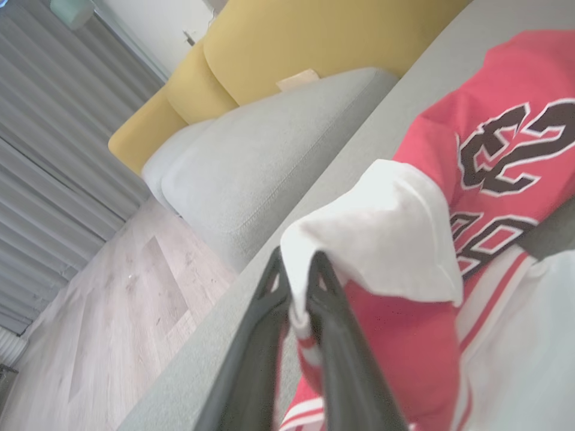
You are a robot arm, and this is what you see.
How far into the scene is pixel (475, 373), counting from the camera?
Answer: 0.14m
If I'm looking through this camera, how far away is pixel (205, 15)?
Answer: 1.69m
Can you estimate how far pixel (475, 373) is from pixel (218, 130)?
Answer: 1.15m
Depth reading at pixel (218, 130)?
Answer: 1.15m
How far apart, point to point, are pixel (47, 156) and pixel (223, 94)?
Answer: 2.42m
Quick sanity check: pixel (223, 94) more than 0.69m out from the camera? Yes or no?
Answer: yes
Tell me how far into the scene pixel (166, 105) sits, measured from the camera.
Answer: 2.51m
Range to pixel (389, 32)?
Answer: 0.64m
